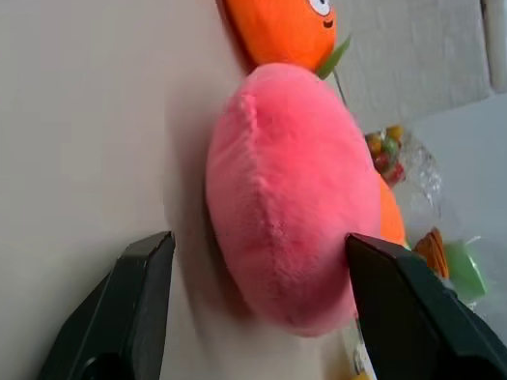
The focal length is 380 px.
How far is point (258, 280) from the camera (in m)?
0.103
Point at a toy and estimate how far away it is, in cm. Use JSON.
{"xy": [285, 24], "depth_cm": 19.3}
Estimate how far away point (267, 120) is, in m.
0.105
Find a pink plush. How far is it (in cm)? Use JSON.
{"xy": [294, 184], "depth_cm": 10.1}
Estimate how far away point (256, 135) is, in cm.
10.3
